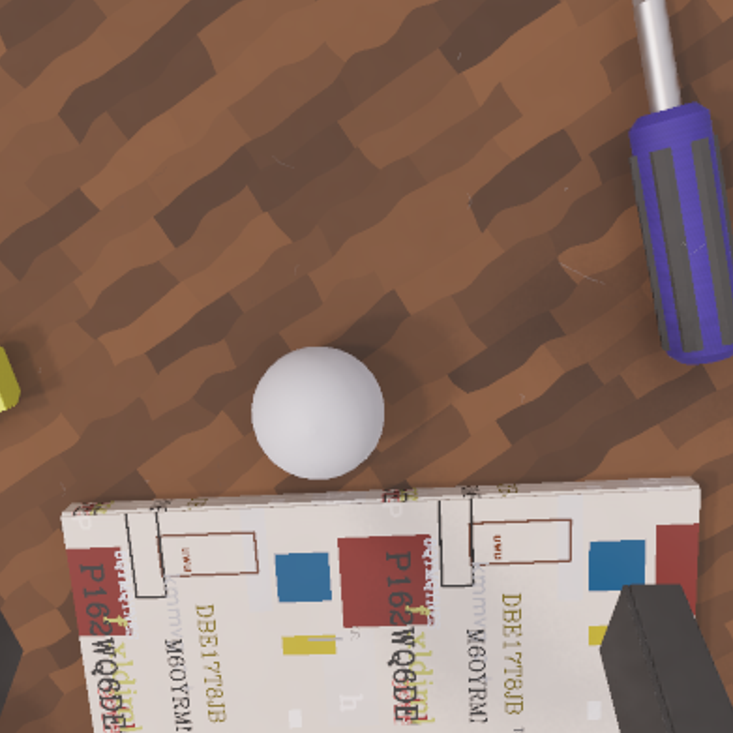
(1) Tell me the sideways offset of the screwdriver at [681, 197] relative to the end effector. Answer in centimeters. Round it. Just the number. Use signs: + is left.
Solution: -10
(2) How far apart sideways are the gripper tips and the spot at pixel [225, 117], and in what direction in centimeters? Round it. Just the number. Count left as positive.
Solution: 3
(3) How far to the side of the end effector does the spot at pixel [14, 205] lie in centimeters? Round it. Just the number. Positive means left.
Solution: 10
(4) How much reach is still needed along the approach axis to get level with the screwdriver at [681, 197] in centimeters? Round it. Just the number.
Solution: 12
